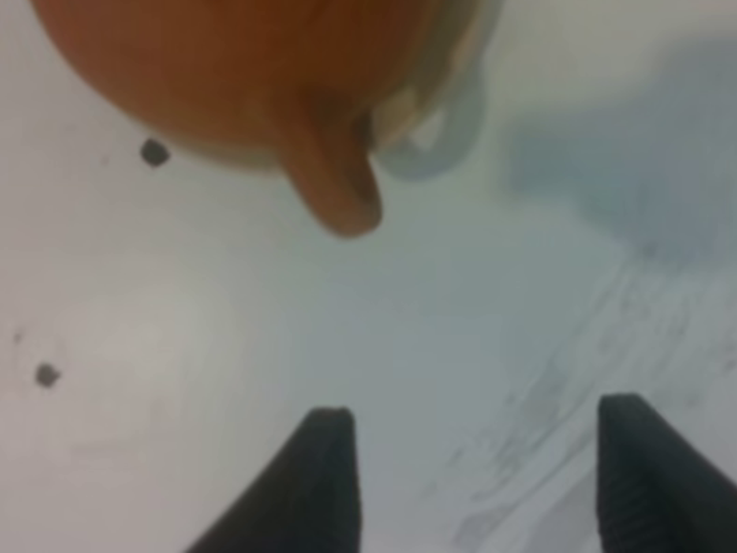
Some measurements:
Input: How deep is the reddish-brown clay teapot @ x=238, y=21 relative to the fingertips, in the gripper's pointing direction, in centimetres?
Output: about 6.2 centimetres
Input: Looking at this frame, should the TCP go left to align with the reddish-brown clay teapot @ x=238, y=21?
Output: yes
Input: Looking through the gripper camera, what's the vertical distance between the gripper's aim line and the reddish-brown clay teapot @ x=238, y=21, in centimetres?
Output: 4.9 centimetres up
